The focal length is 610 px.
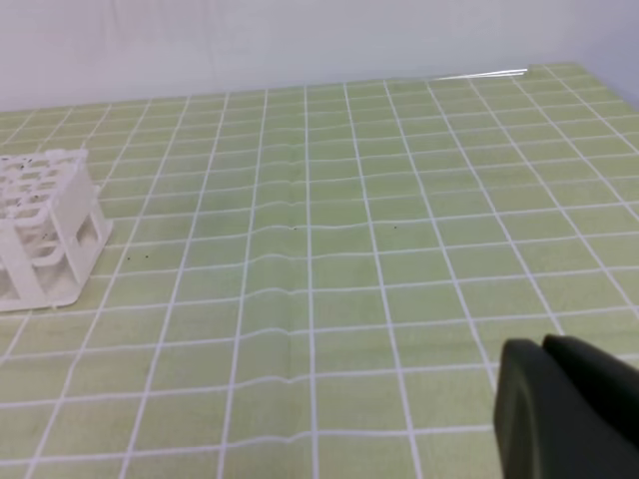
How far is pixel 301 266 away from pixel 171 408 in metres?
0.140

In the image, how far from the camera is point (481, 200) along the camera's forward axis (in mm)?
480

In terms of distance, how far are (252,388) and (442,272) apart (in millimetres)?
154

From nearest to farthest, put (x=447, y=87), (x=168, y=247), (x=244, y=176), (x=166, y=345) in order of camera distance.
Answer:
(x=166, y=345) → (x=168, y=247) → (x=244, y=176) → (x=447, y=87)

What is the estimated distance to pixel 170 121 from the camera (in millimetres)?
682

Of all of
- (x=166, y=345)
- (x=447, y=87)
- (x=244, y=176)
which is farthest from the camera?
(x=447, y=87)

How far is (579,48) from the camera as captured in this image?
72.5 cm

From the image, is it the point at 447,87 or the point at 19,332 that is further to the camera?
the point at 447,87

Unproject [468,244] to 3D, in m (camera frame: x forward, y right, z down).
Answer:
(0.430, 0.113, -0.008)

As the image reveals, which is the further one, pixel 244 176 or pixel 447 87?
pixel 447 87

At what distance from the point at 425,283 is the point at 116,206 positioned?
27.9cm

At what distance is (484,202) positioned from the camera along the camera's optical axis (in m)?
0.476

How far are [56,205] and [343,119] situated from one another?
1.114ft

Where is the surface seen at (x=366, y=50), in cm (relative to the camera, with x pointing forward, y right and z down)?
(72.6, 6.9, -24.6)

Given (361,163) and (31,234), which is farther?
(361,163)

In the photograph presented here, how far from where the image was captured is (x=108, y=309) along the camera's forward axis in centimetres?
40.1

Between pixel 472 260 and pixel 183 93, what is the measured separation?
0.479 m

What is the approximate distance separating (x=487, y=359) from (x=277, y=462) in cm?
12.9

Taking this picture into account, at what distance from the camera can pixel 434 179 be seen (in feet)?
1.691

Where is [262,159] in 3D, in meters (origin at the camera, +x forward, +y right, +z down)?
(0.577, -0.044, -0.093)

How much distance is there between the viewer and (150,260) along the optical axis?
17.53 inches

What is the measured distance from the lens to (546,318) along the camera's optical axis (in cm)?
35.9

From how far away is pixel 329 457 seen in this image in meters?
0.289
